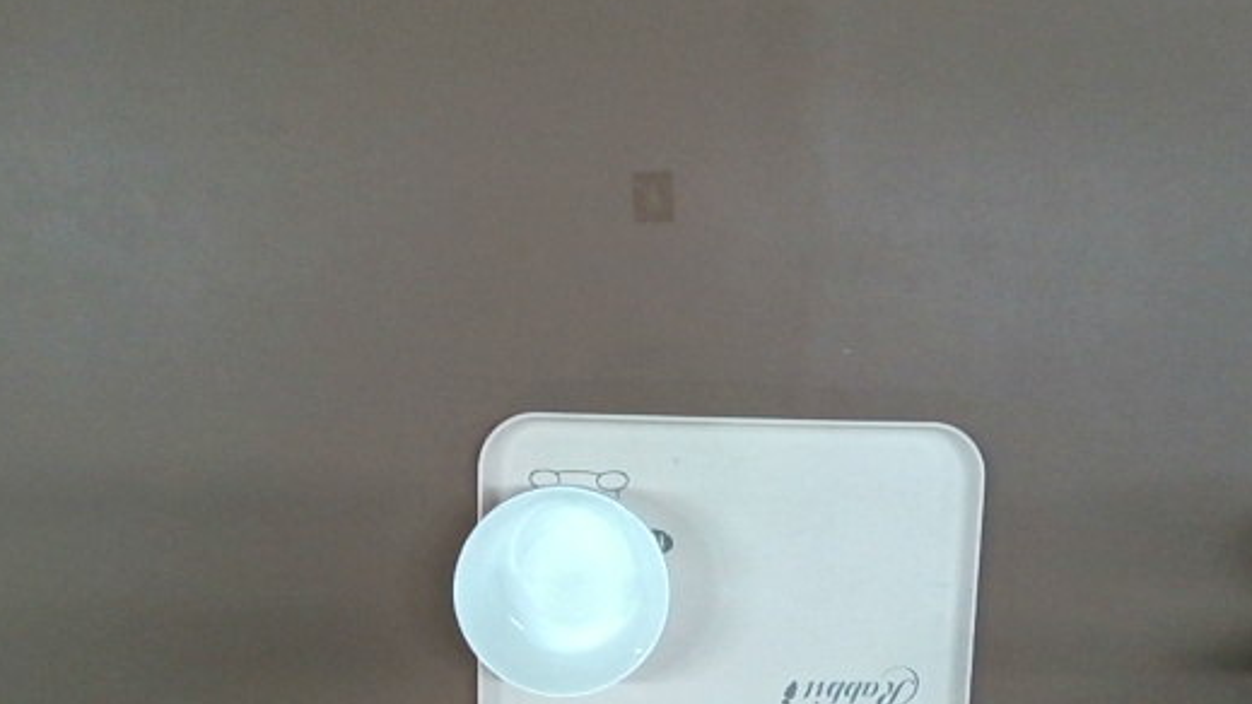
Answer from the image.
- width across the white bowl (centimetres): 11.9
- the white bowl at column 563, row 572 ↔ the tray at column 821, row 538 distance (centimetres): 15.9
